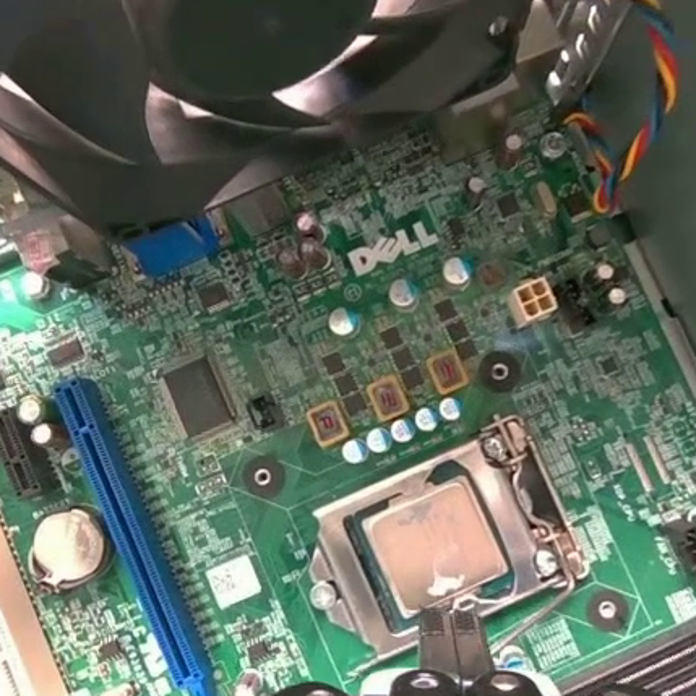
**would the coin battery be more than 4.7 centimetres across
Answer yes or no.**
no

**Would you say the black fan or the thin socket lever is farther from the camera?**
the thin socket lever

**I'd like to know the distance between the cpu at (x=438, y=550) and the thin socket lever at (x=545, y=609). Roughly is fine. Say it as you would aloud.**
four centimetres

